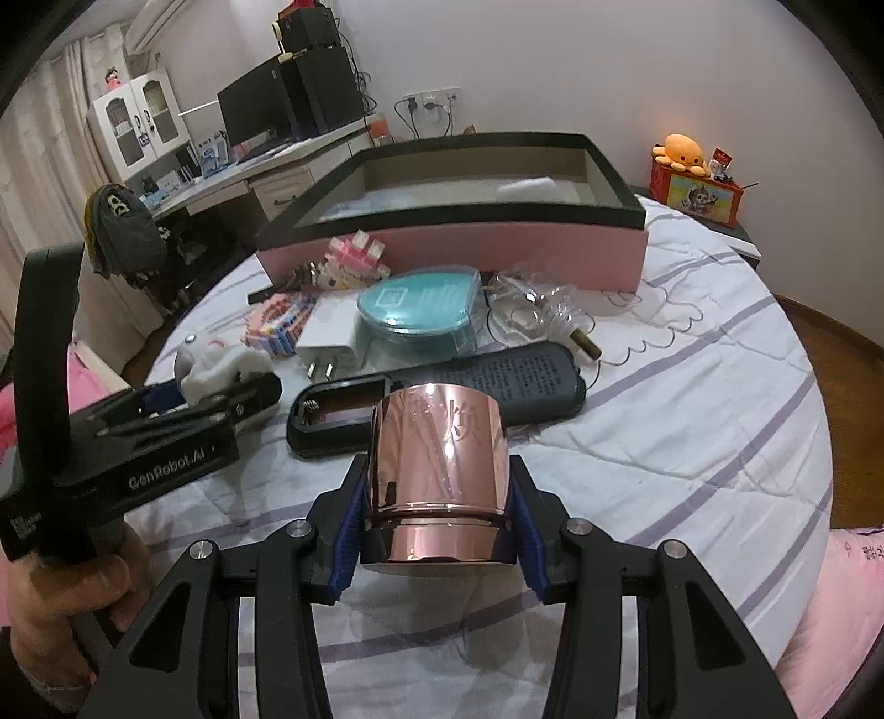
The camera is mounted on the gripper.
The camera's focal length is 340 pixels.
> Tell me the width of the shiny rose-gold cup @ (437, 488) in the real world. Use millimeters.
40 mm
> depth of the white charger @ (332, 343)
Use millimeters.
187 mm
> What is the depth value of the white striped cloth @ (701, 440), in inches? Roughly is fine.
5 in
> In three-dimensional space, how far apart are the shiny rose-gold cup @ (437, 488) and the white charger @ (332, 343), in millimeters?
129 mm
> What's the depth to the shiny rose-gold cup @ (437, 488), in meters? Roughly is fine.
0.08 m
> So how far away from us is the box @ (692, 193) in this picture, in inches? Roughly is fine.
30 in
